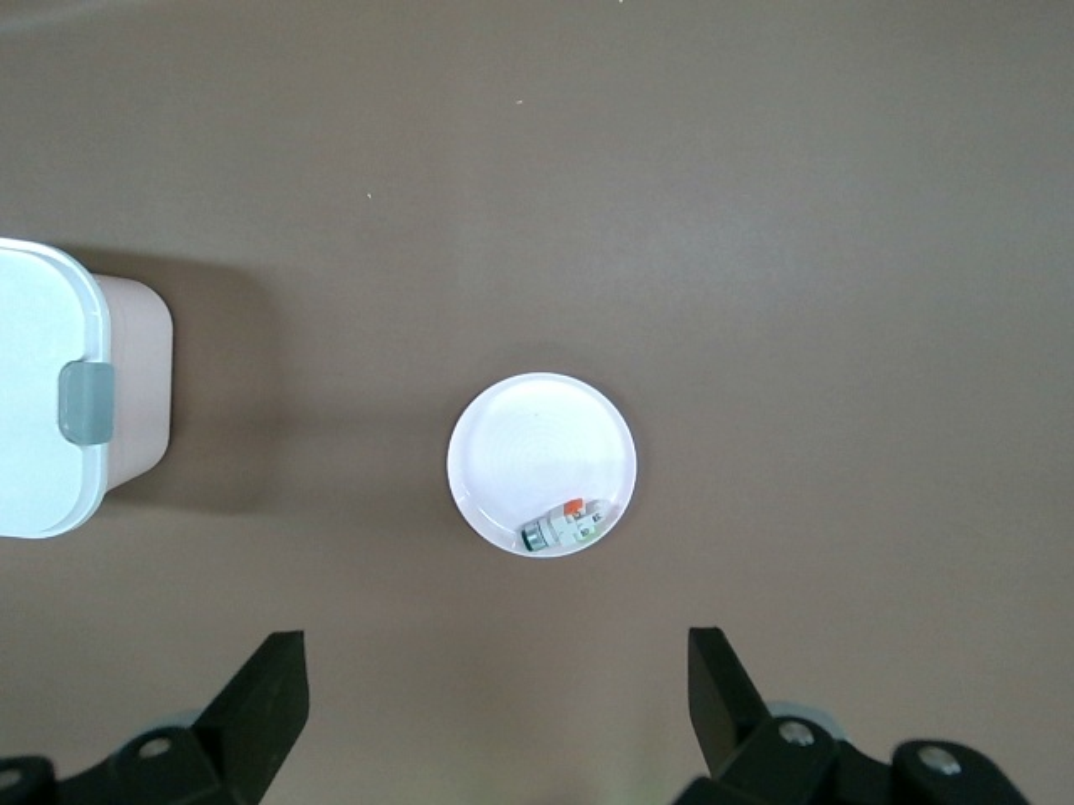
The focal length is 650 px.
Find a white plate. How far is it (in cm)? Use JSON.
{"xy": [522, 445], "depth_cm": 64.1}
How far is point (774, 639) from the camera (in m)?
0.662
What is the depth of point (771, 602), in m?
0.657
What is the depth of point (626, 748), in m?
0.686
